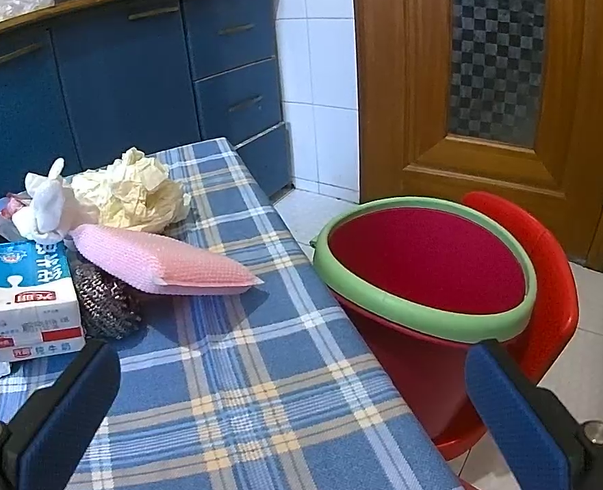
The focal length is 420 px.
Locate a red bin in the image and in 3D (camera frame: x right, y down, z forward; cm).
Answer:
(427,269), at (17.0, 3.4, 55.0)

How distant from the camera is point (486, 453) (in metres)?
0.69

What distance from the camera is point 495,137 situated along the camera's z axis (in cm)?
104.5

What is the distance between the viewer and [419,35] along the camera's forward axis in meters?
0.97

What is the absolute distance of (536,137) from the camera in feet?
3.22

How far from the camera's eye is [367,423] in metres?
0.22

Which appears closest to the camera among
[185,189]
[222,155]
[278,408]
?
[278,408]

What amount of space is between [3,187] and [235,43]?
2.529 ft

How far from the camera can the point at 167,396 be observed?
23.7 cm

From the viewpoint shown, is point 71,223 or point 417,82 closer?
point 71,223

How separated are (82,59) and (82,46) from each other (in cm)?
2.8

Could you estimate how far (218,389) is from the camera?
0.24m

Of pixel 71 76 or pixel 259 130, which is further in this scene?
pixel 259 130

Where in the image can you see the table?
[263, 433]

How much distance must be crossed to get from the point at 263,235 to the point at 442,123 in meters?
0.89

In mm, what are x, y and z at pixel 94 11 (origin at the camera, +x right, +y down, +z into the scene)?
(-447, -500, 727)

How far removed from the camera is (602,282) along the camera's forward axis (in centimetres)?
101.6

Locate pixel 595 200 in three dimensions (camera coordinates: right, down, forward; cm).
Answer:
(82.8, -11.2, 96.6)

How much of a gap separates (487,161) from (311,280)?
0.95 m
